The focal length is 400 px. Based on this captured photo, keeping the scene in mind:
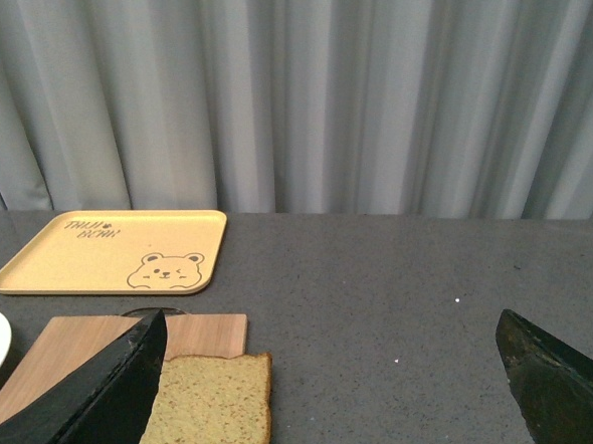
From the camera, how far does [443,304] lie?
1.745 feet

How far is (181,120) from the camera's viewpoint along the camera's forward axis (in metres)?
0.662

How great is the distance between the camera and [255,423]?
35.0cm

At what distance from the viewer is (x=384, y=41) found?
63.1 centimetres

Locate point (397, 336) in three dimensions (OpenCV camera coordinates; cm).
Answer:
(12.2, 13.8, 48.1)

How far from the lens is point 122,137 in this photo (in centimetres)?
70.5

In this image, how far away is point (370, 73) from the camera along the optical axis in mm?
669

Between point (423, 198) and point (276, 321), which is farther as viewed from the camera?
point (423, 198)

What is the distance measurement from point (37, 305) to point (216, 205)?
1.137 ft

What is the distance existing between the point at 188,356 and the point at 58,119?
0.467 meters

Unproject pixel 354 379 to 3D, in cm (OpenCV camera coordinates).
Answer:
(6.2, 16.8, 42.5)

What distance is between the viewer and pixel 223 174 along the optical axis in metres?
0.750

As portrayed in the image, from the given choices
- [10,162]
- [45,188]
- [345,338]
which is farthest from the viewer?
[45,188]

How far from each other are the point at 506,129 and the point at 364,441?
1.907 feet

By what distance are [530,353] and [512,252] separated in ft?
2.073

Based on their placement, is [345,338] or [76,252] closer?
[345,338]

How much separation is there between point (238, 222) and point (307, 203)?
0.137 meters

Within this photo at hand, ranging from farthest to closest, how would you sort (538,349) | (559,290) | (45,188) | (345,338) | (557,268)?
1. (45,188)
2. (557,268)
3. (559,290)
4. (345,338)
5. (538,349)

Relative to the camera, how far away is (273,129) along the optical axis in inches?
27.94

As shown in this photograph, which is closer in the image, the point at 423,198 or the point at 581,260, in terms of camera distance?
the point at 581,260

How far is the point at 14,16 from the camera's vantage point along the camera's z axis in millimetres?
588

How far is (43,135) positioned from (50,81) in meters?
0.120

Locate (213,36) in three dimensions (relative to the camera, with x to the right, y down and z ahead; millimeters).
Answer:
(-130, -291, 628)
